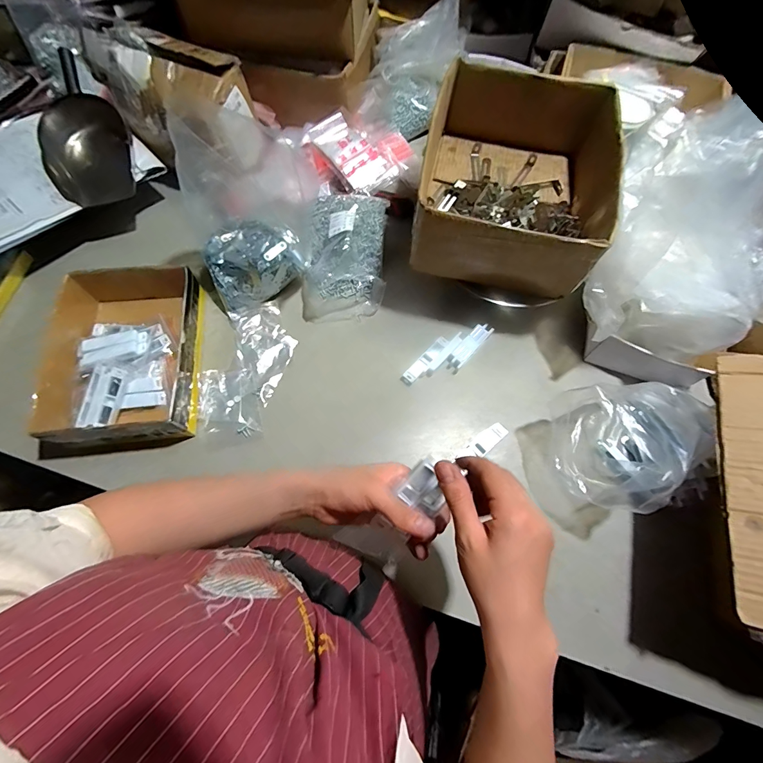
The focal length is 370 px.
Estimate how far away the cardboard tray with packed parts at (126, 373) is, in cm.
54.2
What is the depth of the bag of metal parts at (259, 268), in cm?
60.9
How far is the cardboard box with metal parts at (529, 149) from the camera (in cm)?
57.4
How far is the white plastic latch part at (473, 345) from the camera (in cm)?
60.3
